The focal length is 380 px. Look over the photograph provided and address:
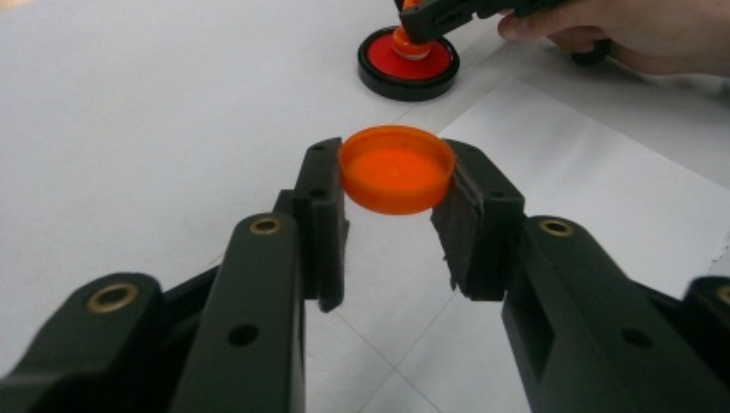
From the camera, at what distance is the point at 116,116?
226 mm

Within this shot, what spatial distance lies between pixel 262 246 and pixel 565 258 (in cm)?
5.8

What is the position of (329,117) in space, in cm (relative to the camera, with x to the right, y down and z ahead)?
(-2.2, -5.5, 23.2)

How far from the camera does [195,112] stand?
0.757 ft

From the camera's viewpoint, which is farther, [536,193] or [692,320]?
[536,193]

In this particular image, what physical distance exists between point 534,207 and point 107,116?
0.835ft

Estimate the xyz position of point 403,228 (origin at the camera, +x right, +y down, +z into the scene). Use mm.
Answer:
(19, 11, 189)

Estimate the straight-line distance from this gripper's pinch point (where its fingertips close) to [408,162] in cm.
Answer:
1.2

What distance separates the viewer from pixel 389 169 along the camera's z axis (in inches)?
4.27

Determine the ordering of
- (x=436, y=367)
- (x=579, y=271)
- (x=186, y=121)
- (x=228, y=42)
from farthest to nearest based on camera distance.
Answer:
(x=228, y=42) > (x=186, y=121) > (x=436, y=367) > (x=579, y=271)

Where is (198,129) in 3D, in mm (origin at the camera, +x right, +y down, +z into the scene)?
(-99, -46, 223)

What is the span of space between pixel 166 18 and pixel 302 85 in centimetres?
13.7

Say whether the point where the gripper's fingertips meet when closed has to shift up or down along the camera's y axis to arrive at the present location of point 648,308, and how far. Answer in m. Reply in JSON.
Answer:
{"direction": "down", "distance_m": 0.021}

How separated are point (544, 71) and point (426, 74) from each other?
9.5 centimetres

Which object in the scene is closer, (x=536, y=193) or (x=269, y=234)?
(x=269, y=234)

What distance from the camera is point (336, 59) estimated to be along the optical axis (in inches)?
10.51

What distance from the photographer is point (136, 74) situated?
24.9cm

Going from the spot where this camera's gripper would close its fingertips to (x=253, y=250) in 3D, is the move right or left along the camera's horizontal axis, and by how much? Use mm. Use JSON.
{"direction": "left", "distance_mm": 26}

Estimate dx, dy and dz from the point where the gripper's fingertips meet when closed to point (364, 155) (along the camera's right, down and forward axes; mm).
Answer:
(-5, -11, 8)

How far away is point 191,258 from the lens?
17.5 cm

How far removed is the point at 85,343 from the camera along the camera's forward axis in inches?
2.02

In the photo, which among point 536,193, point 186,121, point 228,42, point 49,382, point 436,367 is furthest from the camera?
point 228,42

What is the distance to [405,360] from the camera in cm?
15.2

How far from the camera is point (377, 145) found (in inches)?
4.63

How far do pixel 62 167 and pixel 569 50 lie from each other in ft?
1.09

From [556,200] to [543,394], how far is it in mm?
156

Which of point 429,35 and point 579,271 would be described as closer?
point 579,271
